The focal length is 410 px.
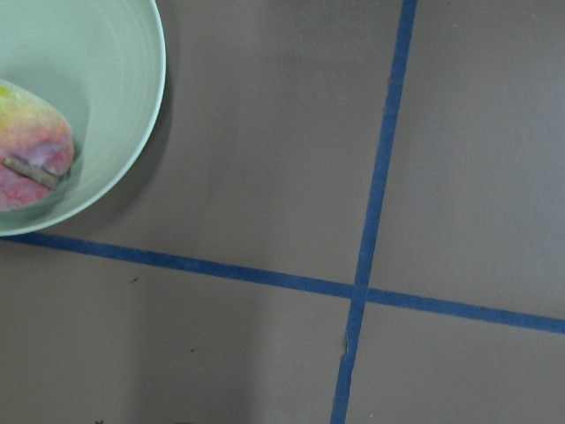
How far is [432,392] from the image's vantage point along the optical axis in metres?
0.288

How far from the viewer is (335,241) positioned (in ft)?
0.950

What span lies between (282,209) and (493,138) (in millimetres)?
157

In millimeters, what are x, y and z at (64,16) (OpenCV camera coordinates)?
(-156, -138, 289)

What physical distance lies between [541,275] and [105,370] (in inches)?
12.50

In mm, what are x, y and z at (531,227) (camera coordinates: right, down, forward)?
(175, 12, 287)

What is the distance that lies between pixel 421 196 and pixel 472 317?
0.304 ft

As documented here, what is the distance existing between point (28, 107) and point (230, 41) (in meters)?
0.138

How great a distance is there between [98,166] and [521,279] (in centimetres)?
30.4

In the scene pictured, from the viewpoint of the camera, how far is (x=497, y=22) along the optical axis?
0.944 ft

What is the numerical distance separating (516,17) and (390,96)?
0.346 ft

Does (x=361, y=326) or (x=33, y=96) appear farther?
(x=361, y=326)

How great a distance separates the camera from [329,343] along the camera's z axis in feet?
0.950

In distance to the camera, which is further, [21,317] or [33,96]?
[21,317]

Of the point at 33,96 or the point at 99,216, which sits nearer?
the point at 33,96

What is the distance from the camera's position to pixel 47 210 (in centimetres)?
27.4

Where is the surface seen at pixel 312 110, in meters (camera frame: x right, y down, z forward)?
(0.020, -0.071, 0.290)

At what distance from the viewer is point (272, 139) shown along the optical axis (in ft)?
0.954

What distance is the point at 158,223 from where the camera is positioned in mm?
293

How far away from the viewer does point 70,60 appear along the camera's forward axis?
28.9 cm

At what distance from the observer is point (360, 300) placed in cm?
28.9
